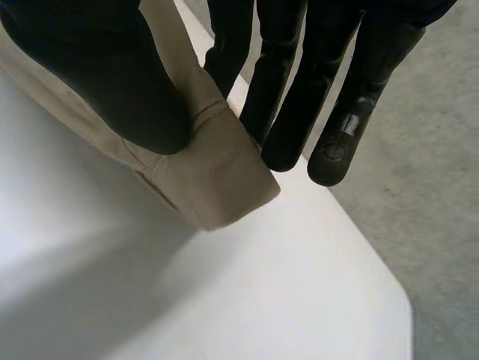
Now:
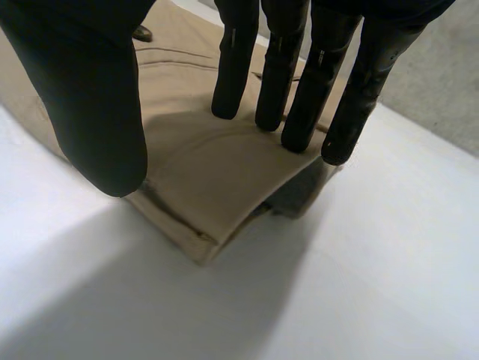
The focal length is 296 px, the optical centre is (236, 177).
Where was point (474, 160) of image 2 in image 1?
[365, 244]
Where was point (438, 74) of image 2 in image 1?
[362, 169]
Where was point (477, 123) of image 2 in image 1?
[377, 217]
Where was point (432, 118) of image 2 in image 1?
[349, 200]
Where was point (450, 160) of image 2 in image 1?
[345, 239]
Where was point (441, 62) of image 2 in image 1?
[367, 161]
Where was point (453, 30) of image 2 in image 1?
[382, 141]
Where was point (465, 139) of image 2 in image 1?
[366, 226]
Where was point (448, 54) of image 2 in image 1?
[373, 157]
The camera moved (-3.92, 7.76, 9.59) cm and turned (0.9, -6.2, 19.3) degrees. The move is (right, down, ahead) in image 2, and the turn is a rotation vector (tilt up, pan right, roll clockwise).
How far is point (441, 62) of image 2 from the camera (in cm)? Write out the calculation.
Match in image 1: (367, 161)
Lens distortion: small
With the camera's turn undone = (367, 161) rotated by (-0.9, 6.2, -19.3) degrees = (394, 115)
Disparity in y = 115 - 62 = 53 px
Pixels from centre = 115 - 177 = -62 px
Depth = (focal length * move down - pixels from centre * move ahead) / disparity = (296 * 7.76 - (-62) * 9.59) / 53 = (2296.96 - (-594.58)) / 53 = 2891.54 / 53 = 54.6 cm
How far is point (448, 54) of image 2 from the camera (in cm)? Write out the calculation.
Match in image 1: (373, 157)
Lens distortion: small
With the camera's turn undone = (373, 157) rotated by (-0.9, 6.2, -19.3) degrees = (398, 109)
Disparity in y = 109 - 54 = 55 px
Pixels from centre = 109 - 177 = -68 px
Depth = (focal length * move down - pixels from centre * move ahead) / disparity = (296 * 7.76 - (-68) * 9.59) / 55 = (2296.96 - (-652.12)) / 55 = 2949.08 / 55 = 53.6 cm
